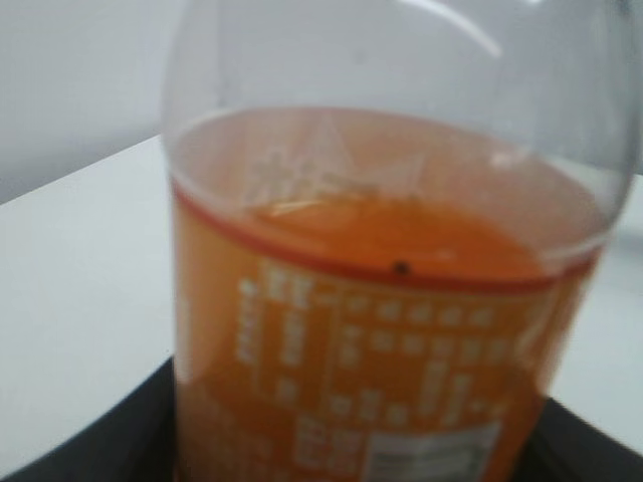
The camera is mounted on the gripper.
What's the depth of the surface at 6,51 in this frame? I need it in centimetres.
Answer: 44.8cm.
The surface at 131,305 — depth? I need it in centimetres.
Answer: 31.0cm.
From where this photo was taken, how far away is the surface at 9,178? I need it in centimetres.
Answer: 48.6cm.
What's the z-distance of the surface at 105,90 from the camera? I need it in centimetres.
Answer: 53.6cm.
